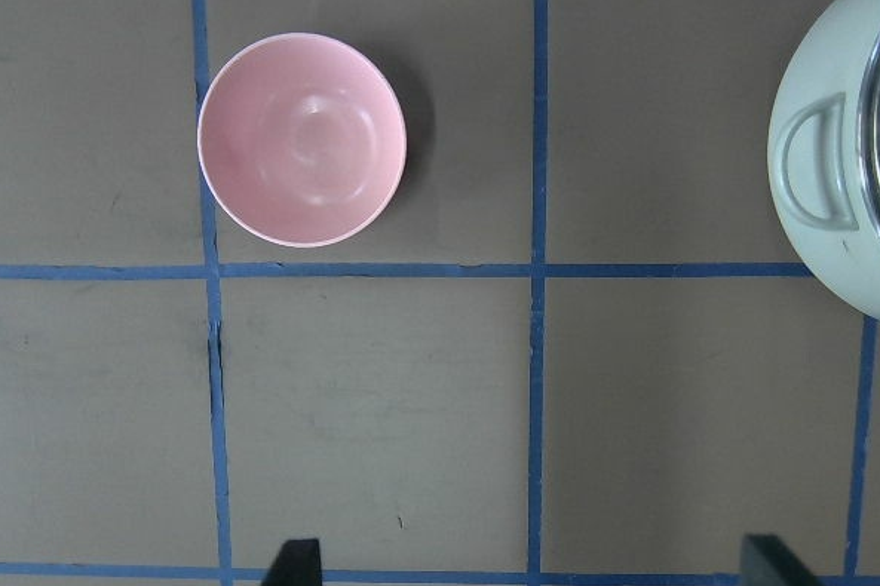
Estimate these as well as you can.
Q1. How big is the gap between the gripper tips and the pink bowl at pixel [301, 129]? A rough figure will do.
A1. 15 inches.

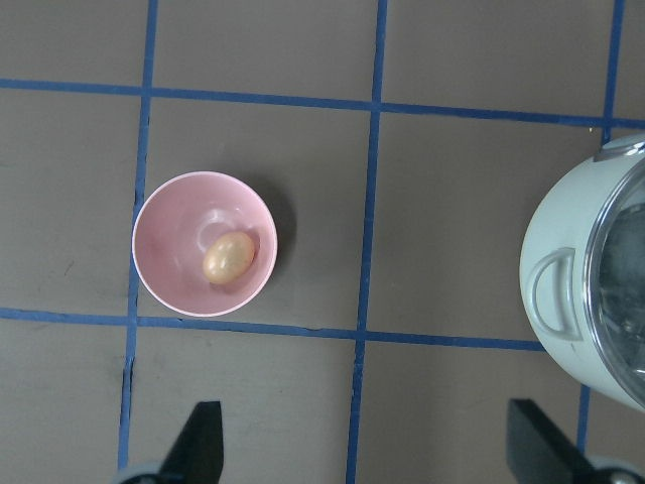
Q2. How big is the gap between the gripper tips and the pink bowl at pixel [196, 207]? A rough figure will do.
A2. 14 inches.

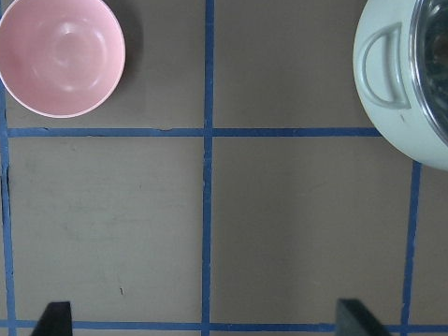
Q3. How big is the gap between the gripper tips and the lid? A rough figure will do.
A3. 16 inches.

